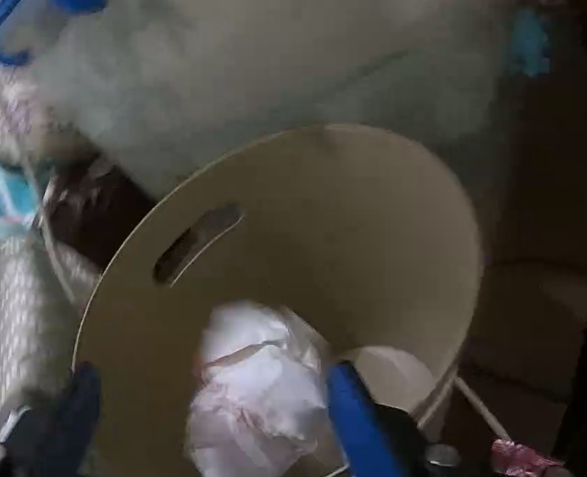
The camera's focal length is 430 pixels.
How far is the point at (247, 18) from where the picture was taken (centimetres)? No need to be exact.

19 centimetres

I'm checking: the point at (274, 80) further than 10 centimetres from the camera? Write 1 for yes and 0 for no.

1

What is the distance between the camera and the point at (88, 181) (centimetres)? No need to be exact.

55 centimetres

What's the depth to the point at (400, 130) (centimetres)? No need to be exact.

23 centimetres

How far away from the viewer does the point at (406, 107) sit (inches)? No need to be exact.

9 inches

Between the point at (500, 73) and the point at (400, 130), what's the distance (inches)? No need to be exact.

5 inches

